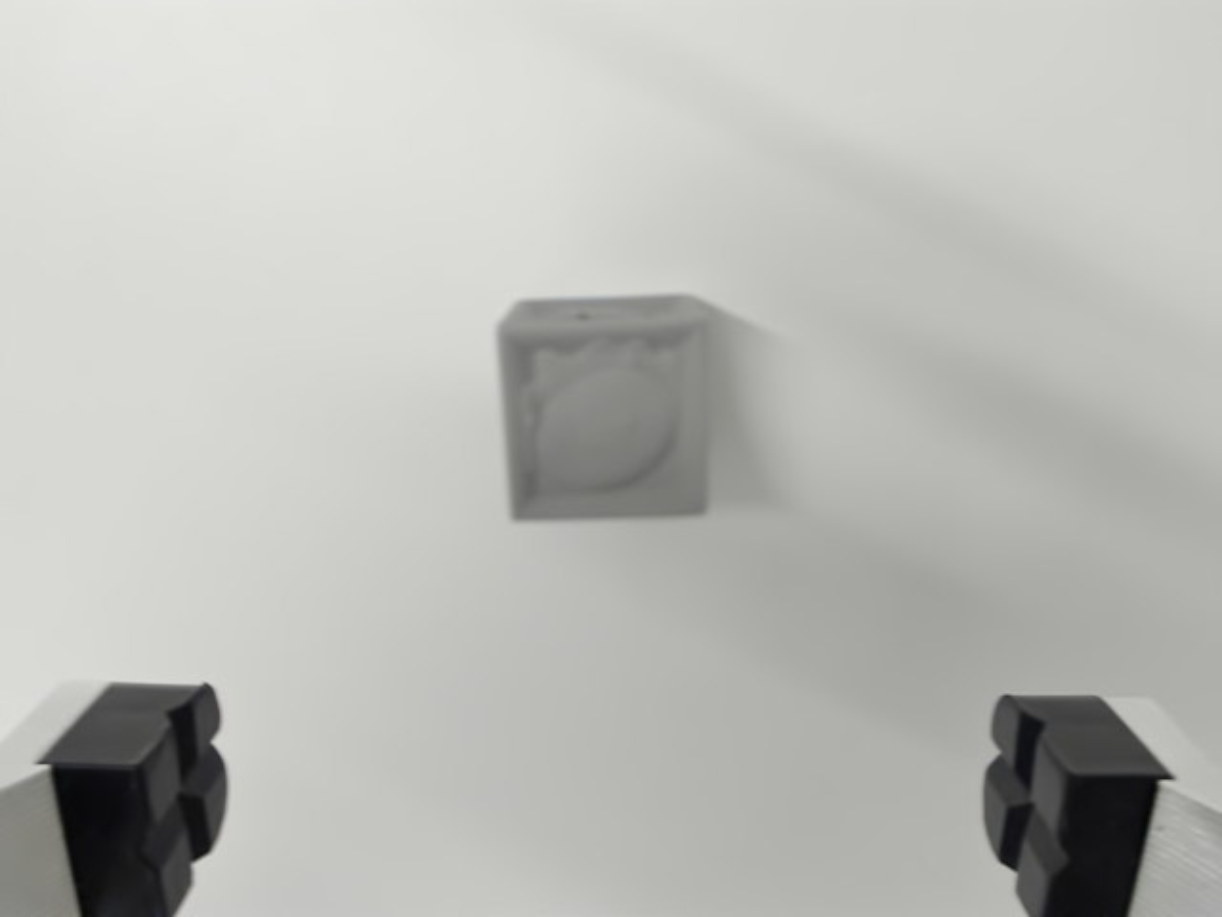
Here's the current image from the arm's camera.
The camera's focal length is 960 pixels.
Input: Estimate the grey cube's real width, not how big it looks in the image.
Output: 2.0in wide.
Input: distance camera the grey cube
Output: It's roughly 9.7in from the lens.
